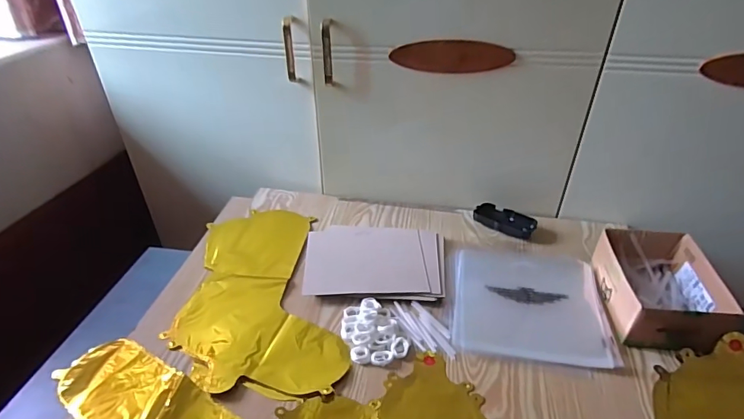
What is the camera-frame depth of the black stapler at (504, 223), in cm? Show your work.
Edge pixels: (474, 209), (534, 231)
Real size across the view ~ 11.5 cm
Size in the image = sqrt((534 - 474)**2 + (231 - 209)**2) = 64 px
Focal length ~ 450 px
Depth = focal length * real size / size in the image = 450 * 11.5 / 64 = 80.9 cm
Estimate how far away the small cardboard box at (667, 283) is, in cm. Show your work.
Edge pixels: (600, 293), (732, 293)
Real size across the view ~ 18.6 cm
Size in the image = 732 - 600 = 132 px
Depth = focal length * real size / size in the image = 450 * 18.6 / 132 = 63.4 cm
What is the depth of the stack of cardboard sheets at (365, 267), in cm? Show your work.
Edge pixels: (304, 259), (444, 264)
Real size across the view ~ 22.7 cm
Size in the image = sqrt((444 - 304)**2 + (264 - 259)**2) = 140 px
Depth = focal length * real size / size in the image = 450 * 22.7 / 140 = 73.0 cm
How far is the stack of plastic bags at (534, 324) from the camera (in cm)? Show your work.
Edge pixels: (452, 314), (610, 329)
Real size across the view ~ 23.8 cm
Size in the image = sqrt((610 - 452)**2 + (329 - 314)**2) = 159 px
Depth = focal length * real size / size in the image = 450 * 23.8 / 159 = 67.4 cm
